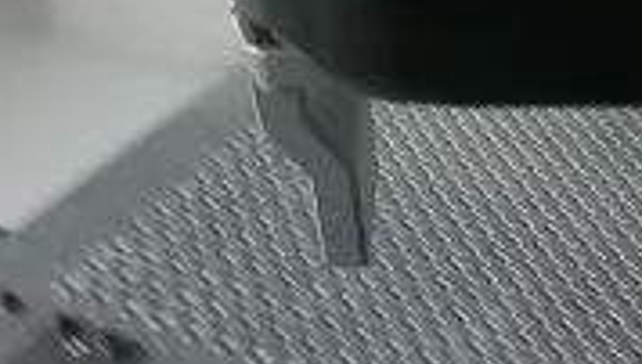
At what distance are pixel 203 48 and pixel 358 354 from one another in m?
1.666

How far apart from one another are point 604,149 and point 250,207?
24.8cm

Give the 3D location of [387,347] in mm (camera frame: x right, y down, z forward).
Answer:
(36, 90, 591)

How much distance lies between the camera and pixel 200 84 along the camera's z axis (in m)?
2.256

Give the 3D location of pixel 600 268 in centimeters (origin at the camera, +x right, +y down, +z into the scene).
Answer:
(16.7, 5.2, 64.2)

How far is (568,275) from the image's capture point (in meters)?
0.636

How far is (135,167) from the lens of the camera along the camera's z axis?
727 millimetres

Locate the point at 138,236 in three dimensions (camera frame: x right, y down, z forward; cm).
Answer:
(-10.6, 3.2, 67.0)

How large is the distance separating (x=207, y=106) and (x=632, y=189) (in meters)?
0.301

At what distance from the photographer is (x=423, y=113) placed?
2.562 ft

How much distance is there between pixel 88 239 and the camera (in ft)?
2.192

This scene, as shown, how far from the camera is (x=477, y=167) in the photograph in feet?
2.390

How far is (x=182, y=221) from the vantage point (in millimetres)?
681

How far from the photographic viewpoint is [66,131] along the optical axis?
216.5 centimetres

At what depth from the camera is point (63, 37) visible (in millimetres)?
2420

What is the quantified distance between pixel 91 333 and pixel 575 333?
10.20 inches
